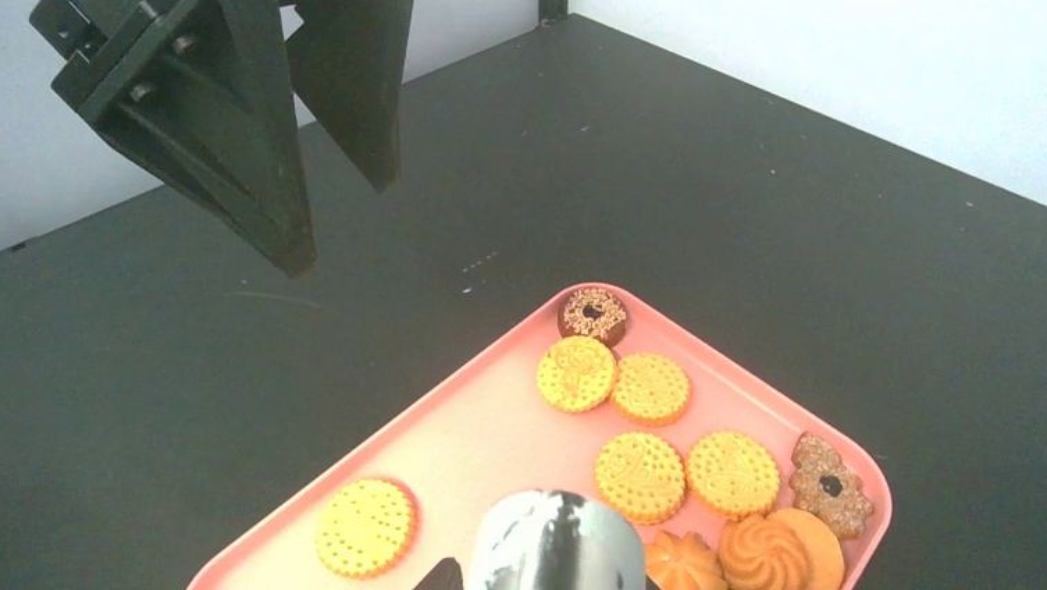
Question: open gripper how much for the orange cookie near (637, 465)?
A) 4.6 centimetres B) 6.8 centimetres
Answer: A)

